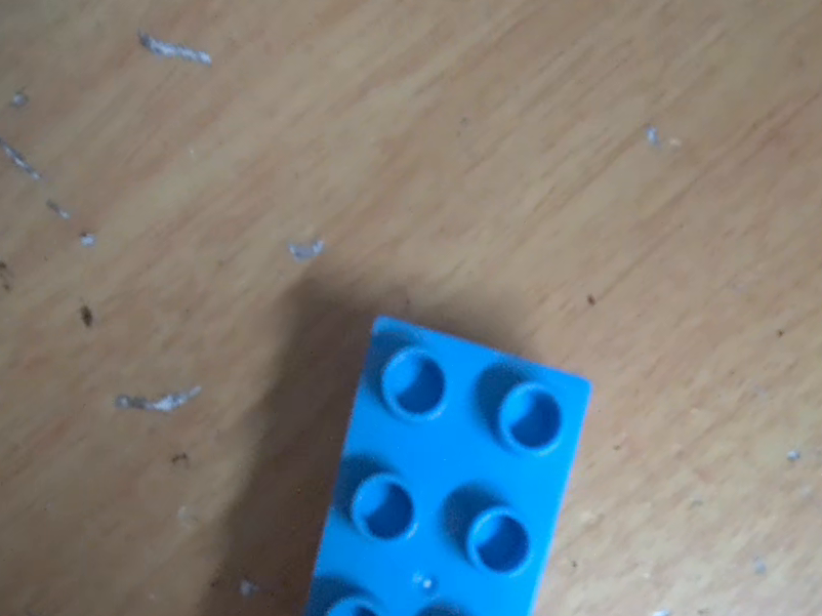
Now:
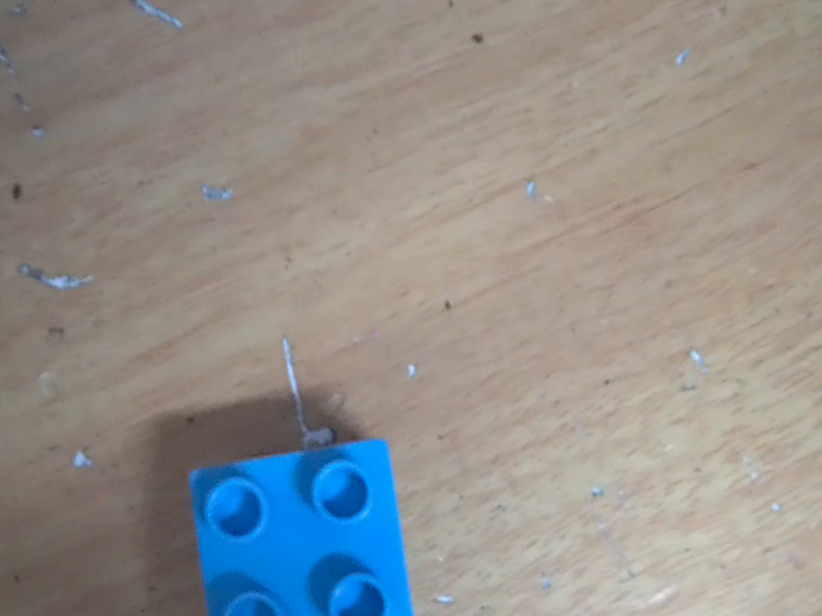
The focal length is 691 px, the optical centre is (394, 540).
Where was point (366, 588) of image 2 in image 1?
moved
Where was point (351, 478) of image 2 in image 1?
moved
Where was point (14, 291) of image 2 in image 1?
[121, 428]
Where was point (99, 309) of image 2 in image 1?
[216, 419]
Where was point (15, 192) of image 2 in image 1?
[86, 316]
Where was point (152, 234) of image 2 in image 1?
[249, 318]
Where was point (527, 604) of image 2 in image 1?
[745, 594]
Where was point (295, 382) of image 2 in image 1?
hidden
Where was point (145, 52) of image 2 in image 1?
[179, 105]
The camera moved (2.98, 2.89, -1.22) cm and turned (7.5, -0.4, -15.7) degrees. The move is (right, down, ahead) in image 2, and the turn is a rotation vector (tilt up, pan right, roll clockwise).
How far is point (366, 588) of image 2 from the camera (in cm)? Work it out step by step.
Same point in image 1: it moved, so can't triangulate
Depth by eye ~ 10.6 cm
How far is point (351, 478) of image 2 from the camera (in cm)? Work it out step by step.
Same point in image 1: it moved, so can't triangulate
Depth by eye ~ 10.7 cm
